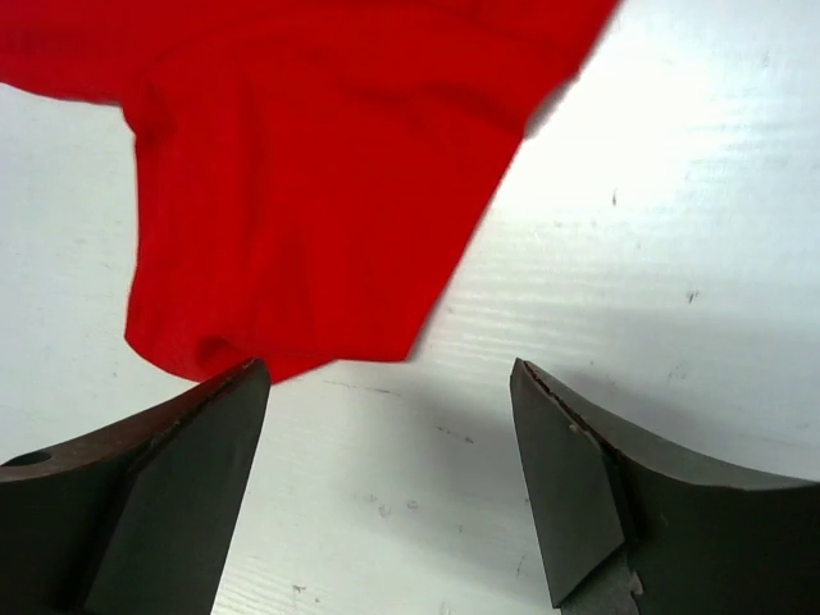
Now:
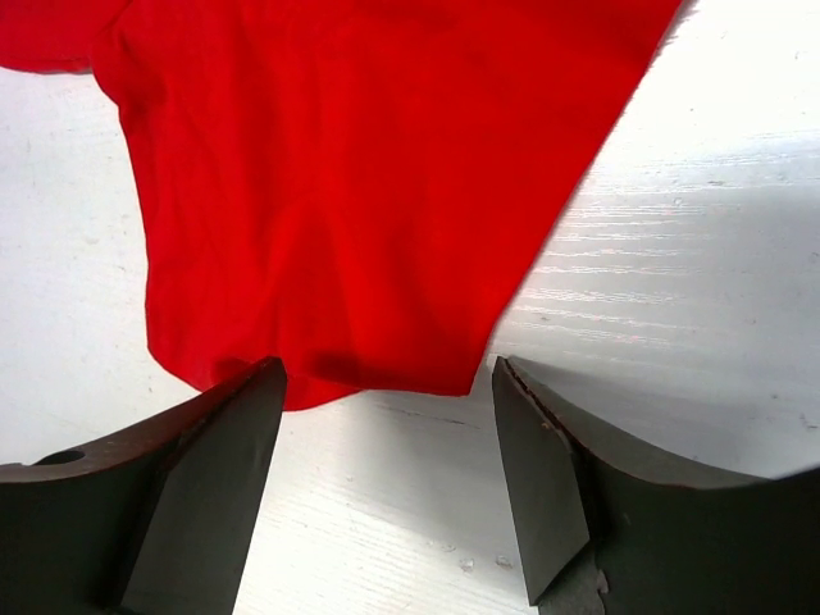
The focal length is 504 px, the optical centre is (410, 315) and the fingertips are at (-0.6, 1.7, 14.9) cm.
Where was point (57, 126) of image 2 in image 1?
[63, 142]
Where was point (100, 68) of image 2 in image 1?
[126, 104]
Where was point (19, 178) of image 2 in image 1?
[16, 182]
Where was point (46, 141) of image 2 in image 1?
[50, 153]
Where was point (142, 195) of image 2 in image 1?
[142, 207]
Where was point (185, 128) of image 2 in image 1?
[189, 158]
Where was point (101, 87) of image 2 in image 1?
[125, 119]
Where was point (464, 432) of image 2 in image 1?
[388, 399]
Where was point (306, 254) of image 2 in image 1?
[280, 259]
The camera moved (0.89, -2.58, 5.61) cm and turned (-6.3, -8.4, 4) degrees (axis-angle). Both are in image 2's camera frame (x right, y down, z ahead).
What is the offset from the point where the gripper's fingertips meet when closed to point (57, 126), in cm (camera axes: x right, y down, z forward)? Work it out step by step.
Match in image 1: (63, 142)
Lens distortion: small
With the camera's turn undone = (63, 142) rotated by (6.3, 8.4, -4) degrees = (139, 117)
Disparity in x = 139 − 57 = 82 px
Pixels from centre = 139 − 410 = -271 px
Depth = (focal length × move right − pixels from centre × move ahead) ÷ disparity = (504 × 0.89 − (-271) × 5.61) ÷ 82 = (448.56 − (-1520.31)) ÷ 82 = 1968.87 ÷ 82 = 24.0 cm
Right of the camera ≈ -17.1 cm
Down from the camera ≈ -9.1 cm
Offset = (right, down, depth) − fingertips = (-17.1, -9.1, 24.0) − (-0.6, 1.7, 14.9) = (-16.5, -10.8, 9.1) cm
Between the fingers? no
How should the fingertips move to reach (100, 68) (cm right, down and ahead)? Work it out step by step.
Match in image 1: (126, 104)
Lens distortion: small
With the camera's turn undone = (126, 104) rotated by (6.3, 8.4, -4) degrees = (190, 71)
Disparity in x = 190 − 100 = 90 px
Pixels from centre = 190 − 410 = -220 px
Depth = (focal length × move right − pixels from centre × move ahead) ÷ disparity = (504 × 0.89 − (-220) × 5.61) ÷ 90 = (448.56 − (-1234.2)) ÷ 90 = 1682.76 ÷ 90 = 18.7 cm
Right of the camera ≈ -11.7 cm
Down from the camera ≈ -9.3 cm
Offset = (right, down, depth) − fingertips = (-11.7, -9.3, 18.7) − (-0.6, 1.7, 14.9) = (-11.1, -11.0, 3.8) cm
Between the fingers? no
